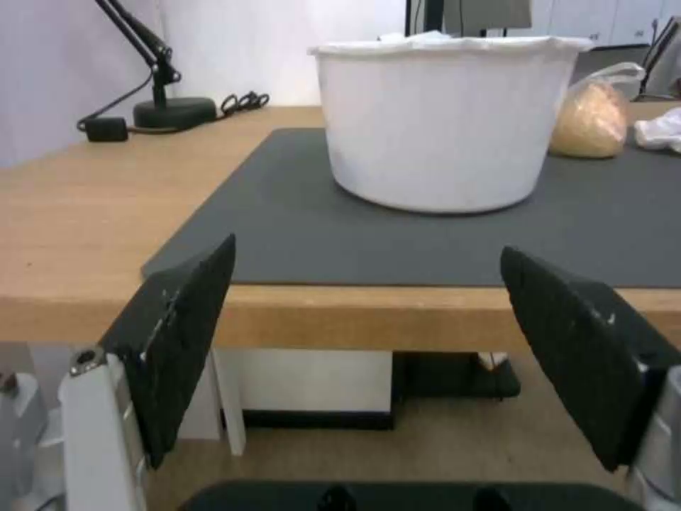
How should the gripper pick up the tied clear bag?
Gently, by its knotted top
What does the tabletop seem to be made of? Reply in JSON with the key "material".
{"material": "wood"}
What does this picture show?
A two-fingered black gripper faces a wooden table with a large white tub, a tied clear plastic bag and something white and crumpled on a dark grey mat, with a black lamp base behind.
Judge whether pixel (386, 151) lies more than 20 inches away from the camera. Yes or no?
No
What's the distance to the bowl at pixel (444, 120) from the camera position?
9.3 inches
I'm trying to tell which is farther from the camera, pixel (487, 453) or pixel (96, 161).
Pixel (487, 453)
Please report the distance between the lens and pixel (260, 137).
21.1 inches
